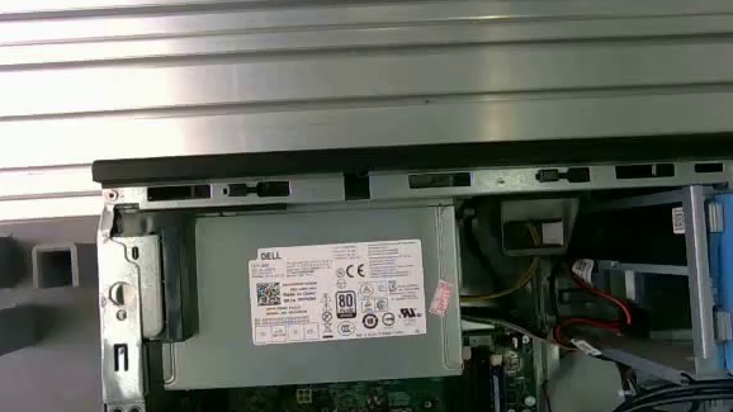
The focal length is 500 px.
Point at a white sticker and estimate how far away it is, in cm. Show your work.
Position in the image: (359, 289)
Endpoints: (250, 297), (423, 286)
Span in pixels = √((423 - 250)² + (297 - 286)²) = 173 px
True span ≈ 7.7 cm
Depth = focal length × true span / span in pixels = 500 × 7.7 / 173 = 22.3 cm
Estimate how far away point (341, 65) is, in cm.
38.6
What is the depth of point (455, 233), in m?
0.225
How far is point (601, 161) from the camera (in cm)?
21.8
